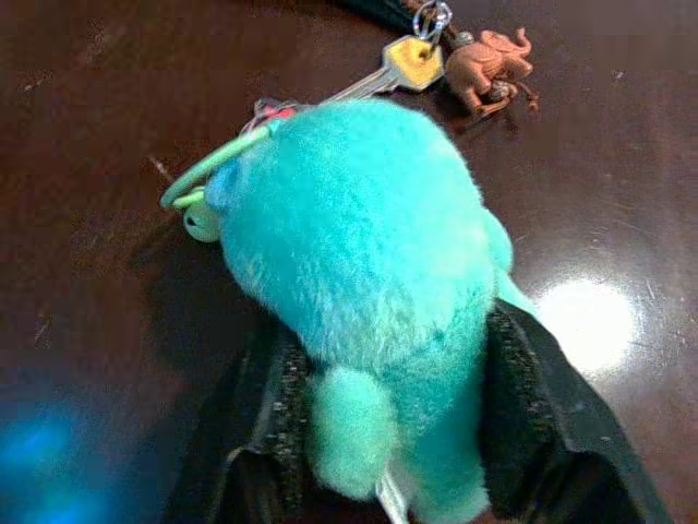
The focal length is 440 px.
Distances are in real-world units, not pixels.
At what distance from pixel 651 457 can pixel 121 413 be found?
141 mm

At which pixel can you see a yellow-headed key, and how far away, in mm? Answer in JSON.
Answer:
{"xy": [416, 63], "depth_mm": 163}

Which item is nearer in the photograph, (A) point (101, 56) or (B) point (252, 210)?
(B) point (252, 210)

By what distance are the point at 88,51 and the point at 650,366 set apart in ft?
0.711

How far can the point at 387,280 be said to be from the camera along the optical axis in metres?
0.080

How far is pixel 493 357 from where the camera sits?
0.085 meters

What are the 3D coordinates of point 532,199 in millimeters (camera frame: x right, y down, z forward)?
(63, -21, 152)

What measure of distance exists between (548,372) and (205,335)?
0.088m

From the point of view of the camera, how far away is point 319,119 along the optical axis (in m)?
0.092

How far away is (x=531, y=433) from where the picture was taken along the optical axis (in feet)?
0.230

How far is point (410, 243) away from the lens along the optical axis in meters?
0.083

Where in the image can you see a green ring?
[202,181]

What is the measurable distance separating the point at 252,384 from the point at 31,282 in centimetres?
9.4

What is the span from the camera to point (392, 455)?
3.43 inches

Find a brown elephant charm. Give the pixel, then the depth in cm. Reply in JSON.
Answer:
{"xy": [491, 68], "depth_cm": 15.3}

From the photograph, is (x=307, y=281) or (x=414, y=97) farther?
(x=414, y=97)

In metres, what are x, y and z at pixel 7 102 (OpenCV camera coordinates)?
(-0.117, -0.055, 0.151)

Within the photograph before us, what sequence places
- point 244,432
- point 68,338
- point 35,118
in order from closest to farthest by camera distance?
point 244,432, point 68,338, point 35,118

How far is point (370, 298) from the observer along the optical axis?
3.15 inches

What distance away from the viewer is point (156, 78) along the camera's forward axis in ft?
0.524
